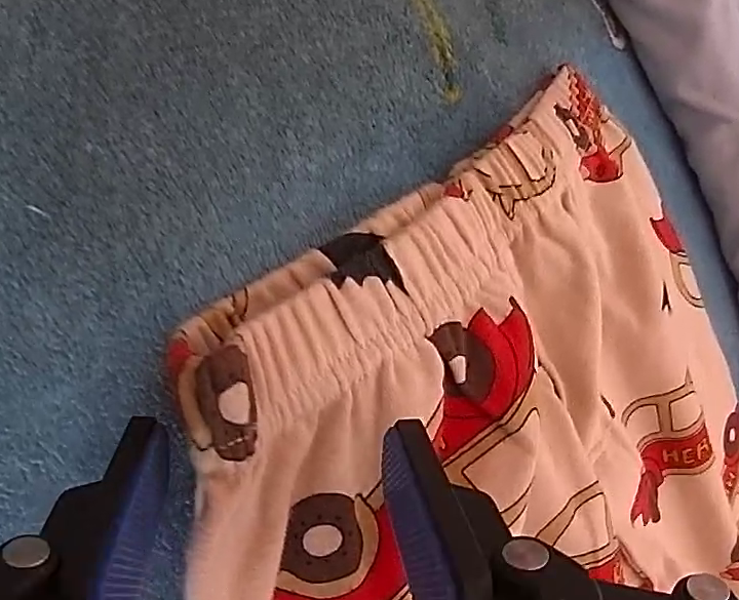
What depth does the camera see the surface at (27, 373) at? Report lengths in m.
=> Approximately 0.113 m.
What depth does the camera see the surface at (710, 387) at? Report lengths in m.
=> Approximately 0.274 m.
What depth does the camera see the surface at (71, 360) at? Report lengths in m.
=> Approximately 0.119 m.
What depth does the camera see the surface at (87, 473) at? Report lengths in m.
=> Approximately 0.117 m.
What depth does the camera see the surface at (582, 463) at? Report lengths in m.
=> Approximately 0.185 m.
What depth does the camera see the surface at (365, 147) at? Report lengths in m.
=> Approximately 0.178 m.
